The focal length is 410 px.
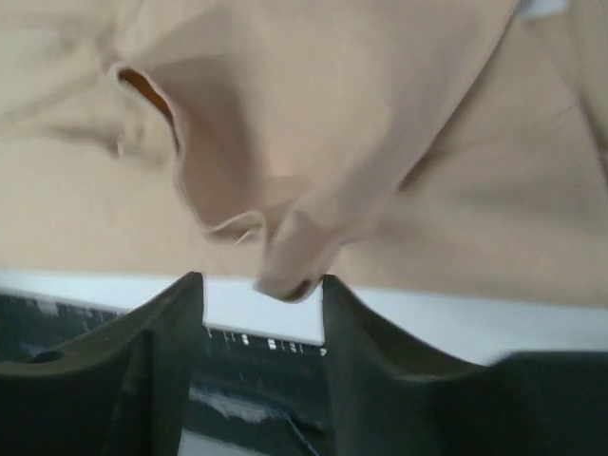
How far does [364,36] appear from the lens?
17.4 cm

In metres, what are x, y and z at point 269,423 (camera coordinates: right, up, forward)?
(-0.027, -0.147, 0.310)

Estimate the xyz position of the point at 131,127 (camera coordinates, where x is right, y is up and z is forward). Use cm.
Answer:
(-10.8, 6.3, 25.0)

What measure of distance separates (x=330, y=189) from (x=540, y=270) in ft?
0.342

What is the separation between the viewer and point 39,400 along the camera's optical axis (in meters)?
0.046

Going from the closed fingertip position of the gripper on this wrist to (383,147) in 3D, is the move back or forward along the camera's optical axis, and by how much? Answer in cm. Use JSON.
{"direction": "forward", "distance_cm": 2.9}

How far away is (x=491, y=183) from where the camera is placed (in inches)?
7.43

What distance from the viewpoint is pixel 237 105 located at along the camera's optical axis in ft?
0.691

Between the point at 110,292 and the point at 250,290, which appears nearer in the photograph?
the point at 250,290

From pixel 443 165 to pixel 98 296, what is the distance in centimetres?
29.1

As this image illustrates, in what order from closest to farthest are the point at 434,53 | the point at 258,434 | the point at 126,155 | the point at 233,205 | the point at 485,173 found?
the point at 434,53 < the point at 485,173 < the point at 233,205 < the point at 126,155 < the point at 258,434

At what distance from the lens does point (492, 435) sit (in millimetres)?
37

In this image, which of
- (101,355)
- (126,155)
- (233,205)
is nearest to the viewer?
(101,355)

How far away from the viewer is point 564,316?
0.201 m

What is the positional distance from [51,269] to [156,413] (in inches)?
12.53

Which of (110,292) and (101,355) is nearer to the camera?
(101,355)

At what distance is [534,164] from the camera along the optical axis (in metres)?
0.179

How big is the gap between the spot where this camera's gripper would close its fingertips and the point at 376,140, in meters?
0.078

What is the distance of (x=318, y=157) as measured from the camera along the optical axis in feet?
0.672

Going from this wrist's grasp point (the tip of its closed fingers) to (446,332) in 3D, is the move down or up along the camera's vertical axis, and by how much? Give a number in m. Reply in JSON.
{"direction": "down", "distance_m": 0.039}

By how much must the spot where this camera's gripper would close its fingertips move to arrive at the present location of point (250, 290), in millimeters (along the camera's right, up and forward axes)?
(-20, -23, 121)

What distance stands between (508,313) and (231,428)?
0.233m

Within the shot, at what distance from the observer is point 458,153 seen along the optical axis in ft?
0.618

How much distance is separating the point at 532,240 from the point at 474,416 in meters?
0.176

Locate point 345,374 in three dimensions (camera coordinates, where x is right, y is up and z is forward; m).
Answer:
(0.009, -0.032, 0.090)

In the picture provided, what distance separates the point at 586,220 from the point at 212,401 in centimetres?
28.0
